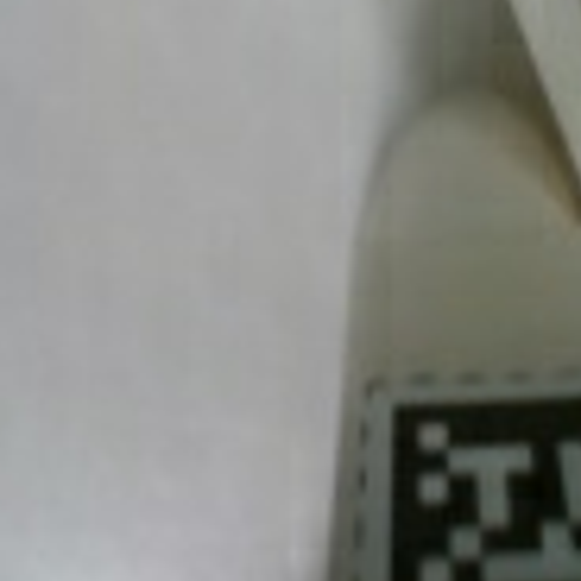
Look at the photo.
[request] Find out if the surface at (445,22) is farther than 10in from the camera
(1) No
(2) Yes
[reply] (1) No
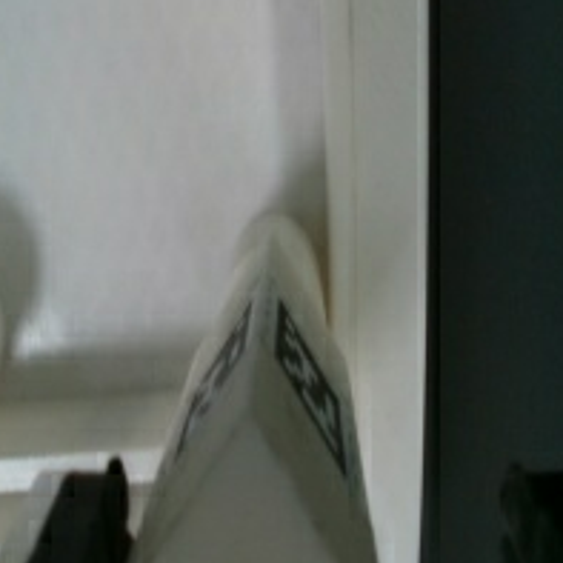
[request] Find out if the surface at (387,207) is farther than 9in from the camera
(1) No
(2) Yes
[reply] (1) No
